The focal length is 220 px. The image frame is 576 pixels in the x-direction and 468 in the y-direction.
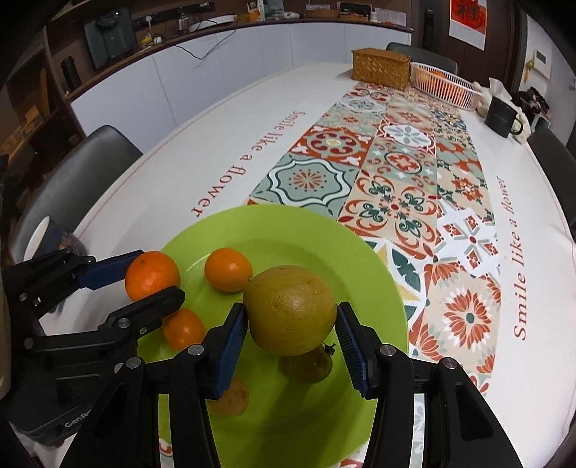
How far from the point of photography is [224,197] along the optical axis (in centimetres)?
23.9

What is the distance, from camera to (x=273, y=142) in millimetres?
296

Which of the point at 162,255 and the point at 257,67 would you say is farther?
the point at 257,67

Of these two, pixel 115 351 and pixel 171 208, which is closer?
pixel 115 351

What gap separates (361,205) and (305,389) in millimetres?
176

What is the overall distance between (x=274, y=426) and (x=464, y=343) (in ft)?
0.53

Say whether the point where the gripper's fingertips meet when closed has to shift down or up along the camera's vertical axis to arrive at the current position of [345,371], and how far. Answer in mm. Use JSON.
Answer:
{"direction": "down", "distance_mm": 45}

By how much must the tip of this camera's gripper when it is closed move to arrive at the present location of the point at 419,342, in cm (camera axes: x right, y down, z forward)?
(9.7, 3.6, 0.9)

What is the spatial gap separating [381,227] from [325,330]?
13.0cm

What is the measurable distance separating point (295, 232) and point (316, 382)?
11.7 centimetres

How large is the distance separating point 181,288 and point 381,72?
660 mm

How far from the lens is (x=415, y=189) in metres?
0.22

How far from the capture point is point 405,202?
0.21m

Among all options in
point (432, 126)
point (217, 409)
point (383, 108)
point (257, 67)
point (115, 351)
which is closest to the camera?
point (115, 351)

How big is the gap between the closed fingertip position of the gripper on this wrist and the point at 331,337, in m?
0.04

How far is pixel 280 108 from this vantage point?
370 mm

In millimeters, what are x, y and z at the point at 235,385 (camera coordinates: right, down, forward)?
(-34, 84, 115)

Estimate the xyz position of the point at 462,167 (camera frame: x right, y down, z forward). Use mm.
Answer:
(257, -121, 245)

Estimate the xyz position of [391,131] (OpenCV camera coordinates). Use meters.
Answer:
(0.163, -0.189, 0.299)

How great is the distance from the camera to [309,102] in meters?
0.38

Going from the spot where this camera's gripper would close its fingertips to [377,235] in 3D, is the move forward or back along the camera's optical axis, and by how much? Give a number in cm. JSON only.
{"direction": "forward", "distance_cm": 6.4}

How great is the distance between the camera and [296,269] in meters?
0.11

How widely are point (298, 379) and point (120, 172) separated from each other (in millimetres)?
477

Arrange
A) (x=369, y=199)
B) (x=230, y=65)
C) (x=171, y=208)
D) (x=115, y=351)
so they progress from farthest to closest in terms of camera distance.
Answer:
(x=230, y=65) > (x=171, y=208) > (x=369, y=199) > (x=115, y=351)

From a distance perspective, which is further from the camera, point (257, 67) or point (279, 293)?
point (257, 67)

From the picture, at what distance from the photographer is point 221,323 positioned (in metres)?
0.16

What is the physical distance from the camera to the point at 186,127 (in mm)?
383
